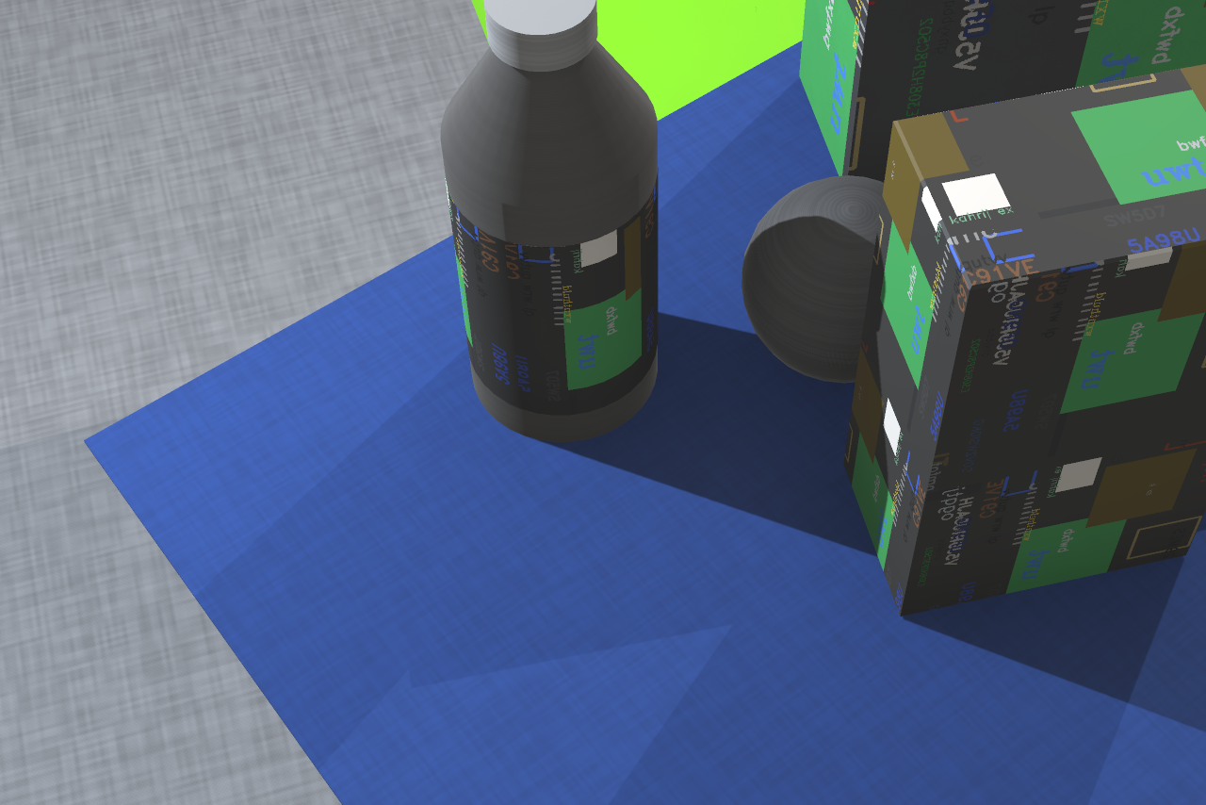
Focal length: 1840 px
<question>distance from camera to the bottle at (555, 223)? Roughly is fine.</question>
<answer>Roughly 516 mm from the viewpoint.</answer>
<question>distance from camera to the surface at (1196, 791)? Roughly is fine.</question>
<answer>Roughly 524 mm from the viewpoint.</answer>
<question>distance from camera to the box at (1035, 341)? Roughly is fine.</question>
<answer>Roughly 458 mm from the viewpoint.</answer>
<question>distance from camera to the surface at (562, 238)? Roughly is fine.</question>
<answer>Roughly 521 mm from the viewpoint.</answer>
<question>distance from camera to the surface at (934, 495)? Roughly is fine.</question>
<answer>Roughly 506 mm from the viewpoint.</answer>
